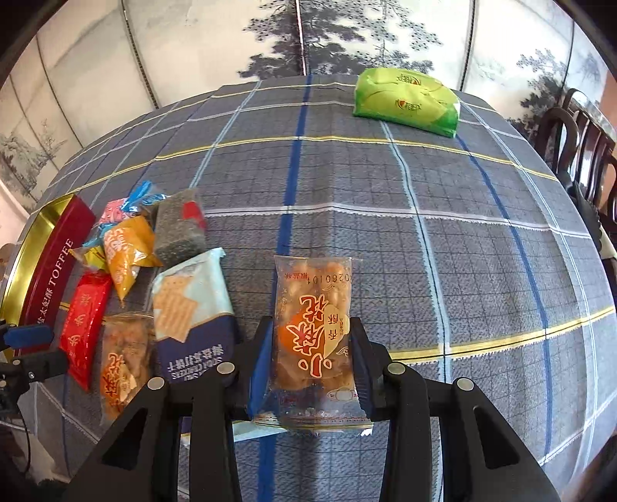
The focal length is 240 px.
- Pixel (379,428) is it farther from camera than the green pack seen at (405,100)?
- No.
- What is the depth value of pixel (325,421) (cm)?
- 9cm or so.
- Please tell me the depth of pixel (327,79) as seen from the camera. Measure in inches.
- Its depth is about 14in.
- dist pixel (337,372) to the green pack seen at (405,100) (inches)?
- My estimate is 11in.
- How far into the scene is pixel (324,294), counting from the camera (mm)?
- Roughly 114mm from the viewpoint.
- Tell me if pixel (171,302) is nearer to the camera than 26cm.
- Yes.
